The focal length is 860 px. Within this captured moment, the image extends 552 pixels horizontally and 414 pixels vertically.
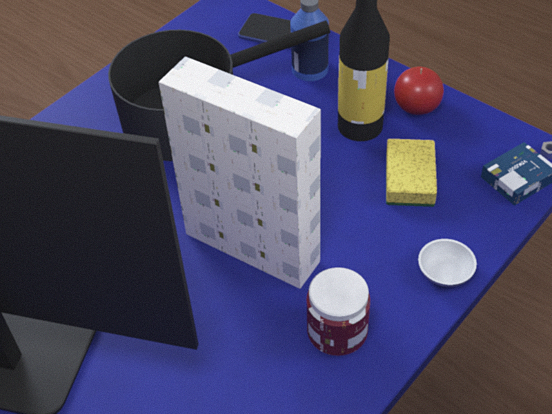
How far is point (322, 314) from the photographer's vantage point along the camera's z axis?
110.0 cm

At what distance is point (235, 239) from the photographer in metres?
1.240

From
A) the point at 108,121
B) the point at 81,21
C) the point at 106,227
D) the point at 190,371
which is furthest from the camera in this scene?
the point at 81,21

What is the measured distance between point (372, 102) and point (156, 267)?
0.562m

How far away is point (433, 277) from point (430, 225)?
0.100 m

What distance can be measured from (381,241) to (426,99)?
27.4 cm

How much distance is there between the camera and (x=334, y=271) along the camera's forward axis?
1.134 meters

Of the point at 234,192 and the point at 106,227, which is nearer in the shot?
the point at 106,227

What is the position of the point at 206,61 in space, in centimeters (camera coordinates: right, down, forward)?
(-11.9, -24.9, 148.4)

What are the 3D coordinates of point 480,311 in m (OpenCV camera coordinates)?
(0.481, 0.246, 2.031)

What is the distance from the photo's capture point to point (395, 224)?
130.8cm

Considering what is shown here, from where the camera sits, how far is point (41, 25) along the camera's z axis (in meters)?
2.816

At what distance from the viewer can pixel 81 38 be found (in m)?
2.763

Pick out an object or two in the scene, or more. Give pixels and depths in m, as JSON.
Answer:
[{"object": "bottle", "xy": [312, 50], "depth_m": 1.478}, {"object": "bowl", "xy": [447, 262], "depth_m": 1.252}, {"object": "box", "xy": [245, 168], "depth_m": 1.106}, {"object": "jar", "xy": [337, 311], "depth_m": 1.093}]

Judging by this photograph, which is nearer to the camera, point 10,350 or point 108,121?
point 10,350

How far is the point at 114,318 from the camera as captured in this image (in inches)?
40.95

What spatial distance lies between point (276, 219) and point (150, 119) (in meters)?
0.315

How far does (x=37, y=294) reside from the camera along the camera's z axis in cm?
104.2
